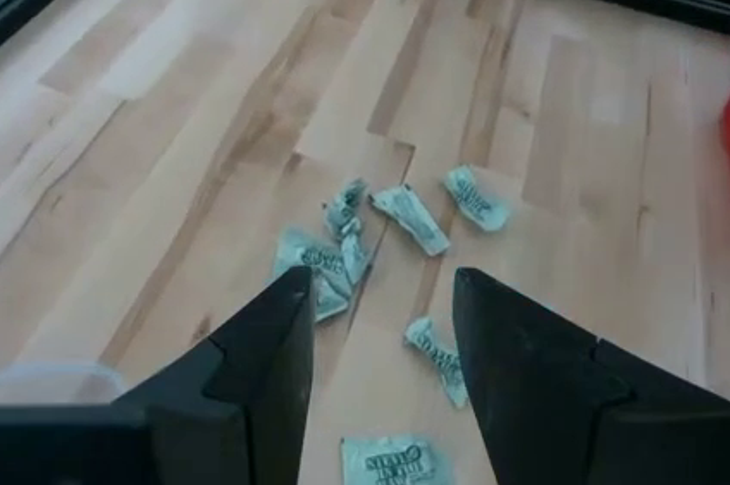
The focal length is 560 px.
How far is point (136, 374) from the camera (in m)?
0.321
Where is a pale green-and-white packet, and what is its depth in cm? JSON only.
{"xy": [396, 203], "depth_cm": 40.2}
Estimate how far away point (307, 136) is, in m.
0.439
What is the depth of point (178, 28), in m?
0.503
